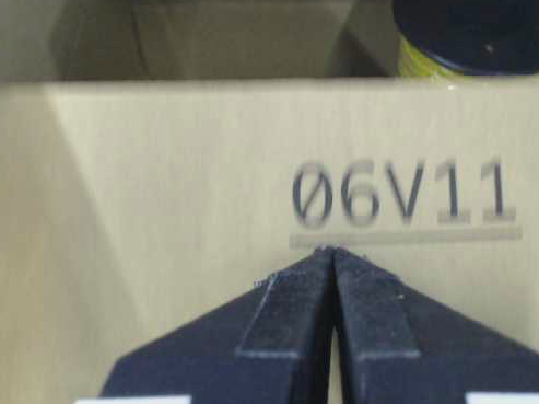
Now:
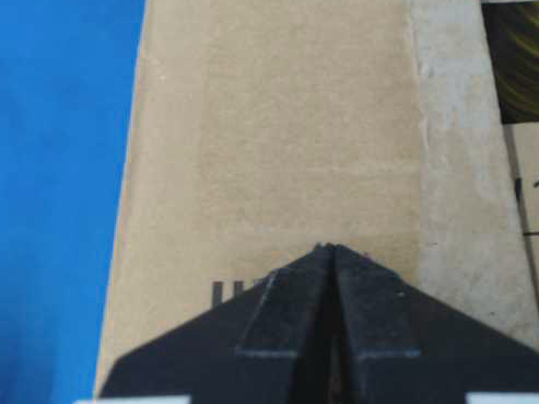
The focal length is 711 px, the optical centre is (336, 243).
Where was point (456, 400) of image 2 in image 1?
on the gripper
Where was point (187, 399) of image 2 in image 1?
on the gripper
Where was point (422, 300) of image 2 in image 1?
on the gripper
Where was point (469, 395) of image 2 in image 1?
on the gripper
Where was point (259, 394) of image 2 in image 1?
on the gripper
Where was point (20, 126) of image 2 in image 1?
out of view
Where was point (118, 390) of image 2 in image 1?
on the gripper
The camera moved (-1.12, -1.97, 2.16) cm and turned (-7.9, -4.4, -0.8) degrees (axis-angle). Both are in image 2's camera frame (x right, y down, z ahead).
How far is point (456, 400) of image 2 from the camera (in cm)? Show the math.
Match in image 1: it moves with the camera, so can't triangulate
Depth: about 8.4 cm
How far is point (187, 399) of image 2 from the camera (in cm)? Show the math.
Match in image 1: it moves with the camera, so can't triangulate
Depth: about 8.5 cm
